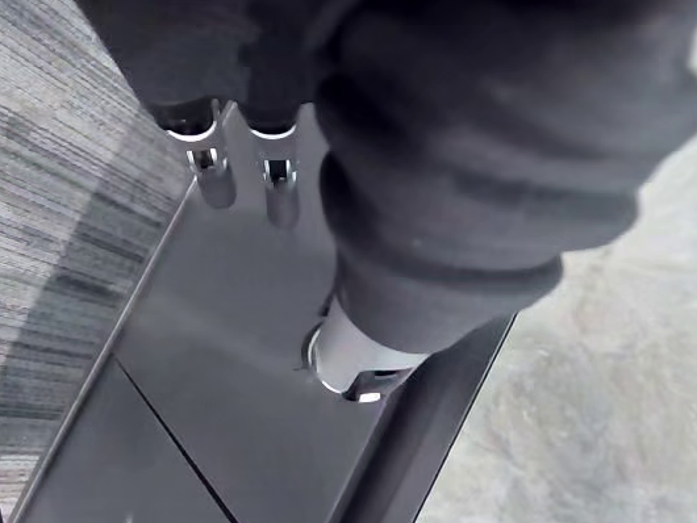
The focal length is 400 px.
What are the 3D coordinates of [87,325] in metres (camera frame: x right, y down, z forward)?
(-0.443, 0.109, 0.662)

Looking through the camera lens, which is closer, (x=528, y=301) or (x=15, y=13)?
(x=528, y=301)

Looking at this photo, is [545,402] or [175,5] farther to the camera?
[545,402]

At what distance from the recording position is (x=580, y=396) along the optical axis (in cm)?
18.5

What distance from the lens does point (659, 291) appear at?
0.602 ft

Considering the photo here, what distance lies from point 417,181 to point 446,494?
0.192 metres

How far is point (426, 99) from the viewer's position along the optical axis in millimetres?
55

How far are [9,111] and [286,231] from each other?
17.80 inches

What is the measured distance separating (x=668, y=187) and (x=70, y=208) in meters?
0.689

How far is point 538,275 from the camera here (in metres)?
0.073

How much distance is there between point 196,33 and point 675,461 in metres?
0.218

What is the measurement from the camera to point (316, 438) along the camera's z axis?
24.8 cm

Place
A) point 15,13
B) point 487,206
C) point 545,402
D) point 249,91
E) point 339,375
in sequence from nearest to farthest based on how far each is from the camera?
1. point 487,206
2. point 249,91
3. point 339,375
4. point 545,402
5. point 15,13

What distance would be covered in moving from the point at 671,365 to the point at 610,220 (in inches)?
6.03

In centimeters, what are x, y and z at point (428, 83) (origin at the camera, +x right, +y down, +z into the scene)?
(1.0, -2.3, 5.4)

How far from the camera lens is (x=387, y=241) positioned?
2.81 inches

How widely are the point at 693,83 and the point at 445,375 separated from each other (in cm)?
18.9

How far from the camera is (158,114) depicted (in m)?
0.104

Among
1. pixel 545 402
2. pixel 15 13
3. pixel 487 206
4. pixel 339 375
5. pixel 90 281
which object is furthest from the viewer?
pixel 90 281

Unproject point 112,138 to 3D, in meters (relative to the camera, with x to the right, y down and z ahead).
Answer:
(-0.355, -0.184, 0.594)

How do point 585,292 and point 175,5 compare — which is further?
point 585,292

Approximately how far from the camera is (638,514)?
0.163m

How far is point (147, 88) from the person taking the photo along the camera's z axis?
0.274 feet
